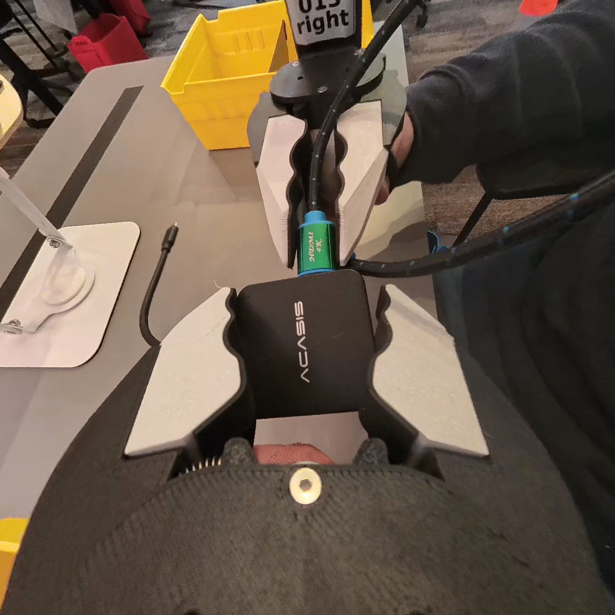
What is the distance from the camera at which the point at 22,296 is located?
373 mm

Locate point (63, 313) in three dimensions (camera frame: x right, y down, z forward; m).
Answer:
(-0.332, 0.009, 0.352)

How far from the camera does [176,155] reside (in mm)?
464

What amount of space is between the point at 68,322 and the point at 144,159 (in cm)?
31.8

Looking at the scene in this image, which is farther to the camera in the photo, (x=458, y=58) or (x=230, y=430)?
(x=458, y=58)

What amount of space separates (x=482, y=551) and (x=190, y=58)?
0.621 metres

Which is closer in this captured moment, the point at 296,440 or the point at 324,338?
the point at 324,338

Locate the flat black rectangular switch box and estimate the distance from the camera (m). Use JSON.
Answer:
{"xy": [304, 342], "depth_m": 0.111}

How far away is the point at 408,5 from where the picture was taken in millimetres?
123

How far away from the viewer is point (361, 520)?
0.045 m

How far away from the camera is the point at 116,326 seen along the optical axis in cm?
33.6

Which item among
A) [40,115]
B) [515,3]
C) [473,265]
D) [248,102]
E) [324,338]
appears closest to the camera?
[324,338]

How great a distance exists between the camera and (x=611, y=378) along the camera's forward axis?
0.618 feet

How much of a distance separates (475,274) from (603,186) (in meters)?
0.298

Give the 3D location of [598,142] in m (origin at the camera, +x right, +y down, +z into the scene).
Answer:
(0.280, -0.159, 0.248)

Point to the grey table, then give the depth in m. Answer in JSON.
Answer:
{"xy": [70, 402], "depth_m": 0.302}

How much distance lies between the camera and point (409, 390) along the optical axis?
0.236 feet

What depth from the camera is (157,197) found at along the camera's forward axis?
0.426 m

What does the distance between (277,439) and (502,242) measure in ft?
0.818
